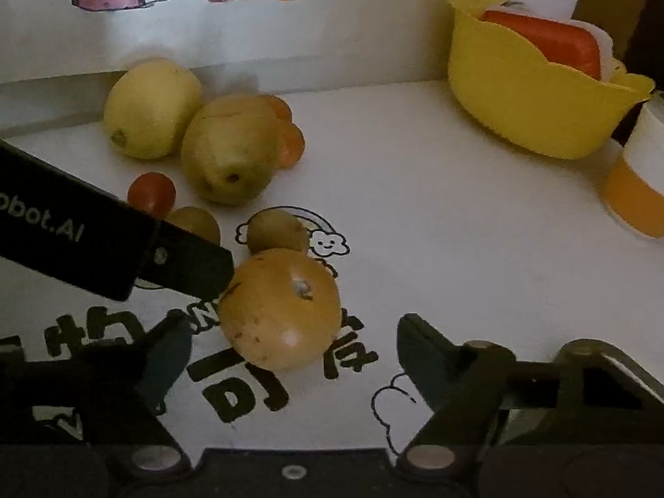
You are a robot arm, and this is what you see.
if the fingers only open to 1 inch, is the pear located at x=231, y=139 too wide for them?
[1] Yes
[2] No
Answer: 1
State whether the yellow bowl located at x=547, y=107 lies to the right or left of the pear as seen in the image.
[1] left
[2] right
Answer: 2
